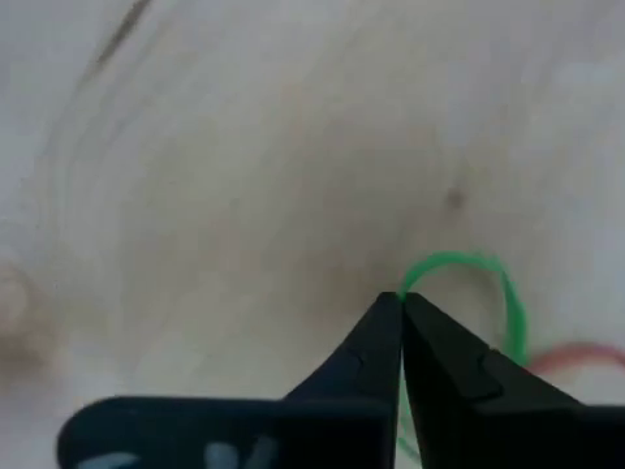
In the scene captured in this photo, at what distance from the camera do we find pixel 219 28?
104 mm

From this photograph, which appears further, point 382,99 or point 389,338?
point 382,99

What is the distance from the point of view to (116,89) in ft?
0.35

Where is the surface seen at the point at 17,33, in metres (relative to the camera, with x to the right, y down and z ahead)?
(-0.070, -0.048, 0.107)

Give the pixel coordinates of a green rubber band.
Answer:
[500, 289]

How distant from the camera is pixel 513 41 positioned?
0.330ft

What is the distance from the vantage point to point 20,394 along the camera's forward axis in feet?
0.40

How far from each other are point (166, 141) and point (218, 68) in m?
0.02

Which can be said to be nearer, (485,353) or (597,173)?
(485,353)

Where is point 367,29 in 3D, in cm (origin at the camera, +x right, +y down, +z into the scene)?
(1.4, -5.0, 10.2)

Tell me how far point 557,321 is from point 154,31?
129 millimetres

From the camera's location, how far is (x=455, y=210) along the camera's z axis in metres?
0.11

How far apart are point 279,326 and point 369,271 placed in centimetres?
2.9

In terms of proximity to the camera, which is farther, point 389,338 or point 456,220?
point 456,220

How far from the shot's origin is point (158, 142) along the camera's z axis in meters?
0.11

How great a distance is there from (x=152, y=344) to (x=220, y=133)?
0.197ft

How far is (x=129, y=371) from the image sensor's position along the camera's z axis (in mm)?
120

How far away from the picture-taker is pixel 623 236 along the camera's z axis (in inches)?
4.22
